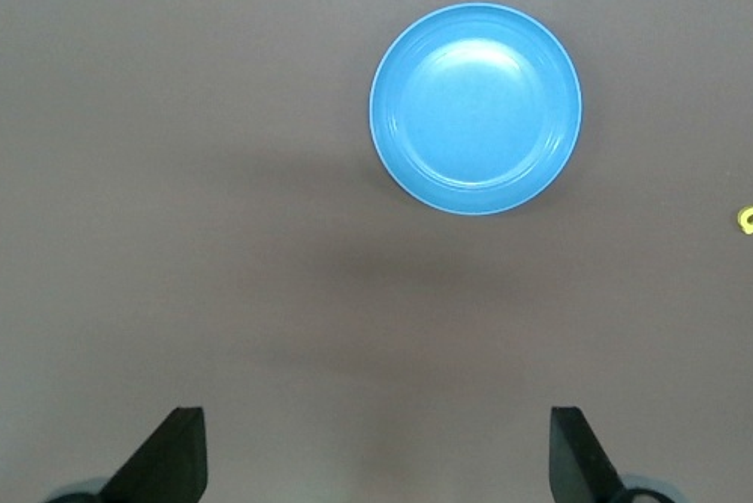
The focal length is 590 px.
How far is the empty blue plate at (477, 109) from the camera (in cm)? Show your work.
True size ≈ 19.8 cm
Edges: (368, 109), (581, 109)
Apparent size = 581 − 368 = 213 px
Depth = focal length × true size ÷ apparent size = 590 × 19.8 ÷ 213 = 54.8 cm
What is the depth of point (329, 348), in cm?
63.7
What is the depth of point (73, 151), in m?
0.59
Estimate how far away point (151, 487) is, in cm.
11.9
